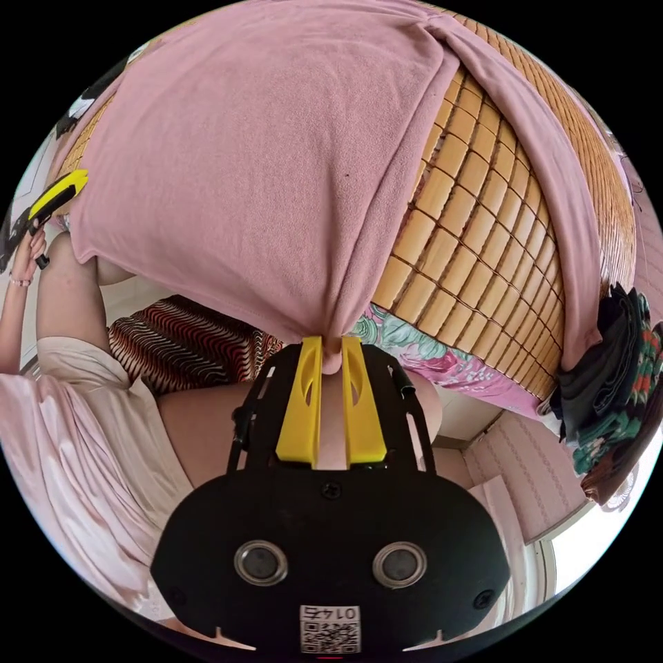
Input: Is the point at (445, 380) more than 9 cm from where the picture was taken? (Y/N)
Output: Y
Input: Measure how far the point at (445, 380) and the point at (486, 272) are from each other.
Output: about 12.1 cm
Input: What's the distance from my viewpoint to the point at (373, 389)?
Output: about 8.1 cm
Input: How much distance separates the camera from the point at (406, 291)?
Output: about 13.5 cm
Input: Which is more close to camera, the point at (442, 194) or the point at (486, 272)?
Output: the point at (442, 194)
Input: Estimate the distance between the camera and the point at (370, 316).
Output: about 15.1 cm
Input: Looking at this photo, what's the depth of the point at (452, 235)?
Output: about 11.3 cm
